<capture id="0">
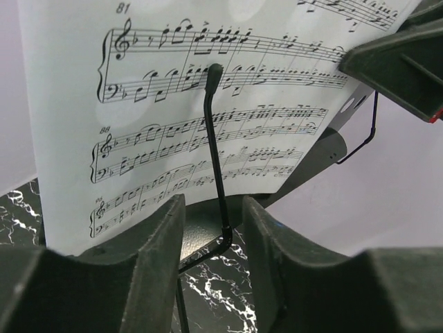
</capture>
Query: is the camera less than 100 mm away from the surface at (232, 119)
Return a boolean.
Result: False
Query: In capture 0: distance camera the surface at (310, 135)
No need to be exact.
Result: 216 mm
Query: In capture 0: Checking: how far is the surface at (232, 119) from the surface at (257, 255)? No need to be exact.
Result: 85 mm
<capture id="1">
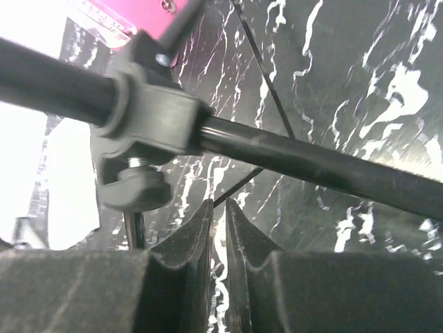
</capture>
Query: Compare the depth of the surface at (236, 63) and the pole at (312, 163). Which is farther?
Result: The surface at (236, 63)
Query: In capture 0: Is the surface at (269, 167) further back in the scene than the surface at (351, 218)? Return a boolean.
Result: False
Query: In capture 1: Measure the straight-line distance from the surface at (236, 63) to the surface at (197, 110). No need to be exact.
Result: 248 mm
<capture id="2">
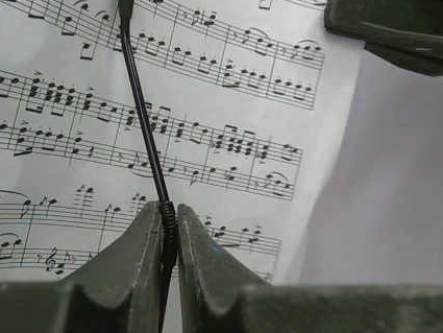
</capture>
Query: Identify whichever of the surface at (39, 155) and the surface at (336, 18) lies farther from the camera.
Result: The surface at (336, 18)
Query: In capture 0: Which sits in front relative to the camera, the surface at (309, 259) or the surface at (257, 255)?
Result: The surface at (309, 259)
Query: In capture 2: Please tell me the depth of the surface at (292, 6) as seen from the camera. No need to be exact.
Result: 179 mm
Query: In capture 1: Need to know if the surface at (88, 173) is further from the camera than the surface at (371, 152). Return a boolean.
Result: True
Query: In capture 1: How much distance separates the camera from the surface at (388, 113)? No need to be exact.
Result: 205 mm
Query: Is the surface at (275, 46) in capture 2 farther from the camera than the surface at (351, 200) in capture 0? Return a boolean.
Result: False
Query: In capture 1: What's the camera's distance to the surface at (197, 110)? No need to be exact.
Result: 89 mm
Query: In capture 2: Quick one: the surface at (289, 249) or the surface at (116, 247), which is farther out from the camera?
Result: The surface at (289, 249)
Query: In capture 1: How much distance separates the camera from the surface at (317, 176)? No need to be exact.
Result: 91 mm
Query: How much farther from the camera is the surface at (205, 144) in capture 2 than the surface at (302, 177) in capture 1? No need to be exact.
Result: 75 mm
